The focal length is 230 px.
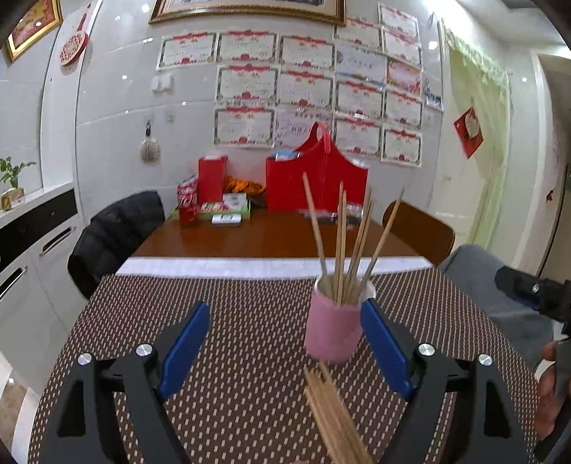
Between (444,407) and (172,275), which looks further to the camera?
(172,275)

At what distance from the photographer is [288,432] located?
0.594 feet

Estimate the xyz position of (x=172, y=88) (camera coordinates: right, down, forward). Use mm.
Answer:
(-508, -658, 794)

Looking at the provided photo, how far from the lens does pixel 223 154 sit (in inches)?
37.77

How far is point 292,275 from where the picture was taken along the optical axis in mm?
483

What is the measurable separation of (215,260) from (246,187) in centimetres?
47.3

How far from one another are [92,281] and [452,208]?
201.2 centimetres

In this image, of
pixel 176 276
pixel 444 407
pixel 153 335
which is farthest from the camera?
pixel 176 276

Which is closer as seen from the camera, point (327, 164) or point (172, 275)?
point (172, 275)

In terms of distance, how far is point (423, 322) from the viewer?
13.85 inches

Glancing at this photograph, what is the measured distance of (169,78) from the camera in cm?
77.1

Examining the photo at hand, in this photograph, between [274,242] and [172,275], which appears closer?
[172,275]

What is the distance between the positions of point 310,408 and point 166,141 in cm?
108.6

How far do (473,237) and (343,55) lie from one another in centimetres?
184.3

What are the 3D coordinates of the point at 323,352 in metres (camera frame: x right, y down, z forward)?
(0.051, 0.161, 0.274)

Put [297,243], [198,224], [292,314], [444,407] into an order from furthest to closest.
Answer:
[198,224], [297,243], [292,314], [444,407]

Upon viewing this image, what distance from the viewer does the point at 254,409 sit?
0.207 m

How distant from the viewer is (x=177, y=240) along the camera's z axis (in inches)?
23.60

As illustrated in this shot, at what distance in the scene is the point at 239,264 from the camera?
50.7 centimetres

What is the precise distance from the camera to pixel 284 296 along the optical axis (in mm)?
416

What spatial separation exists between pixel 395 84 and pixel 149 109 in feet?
3.983

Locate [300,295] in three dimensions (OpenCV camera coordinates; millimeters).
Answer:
(28, 120, 421)

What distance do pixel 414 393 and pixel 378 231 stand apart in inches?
31.14
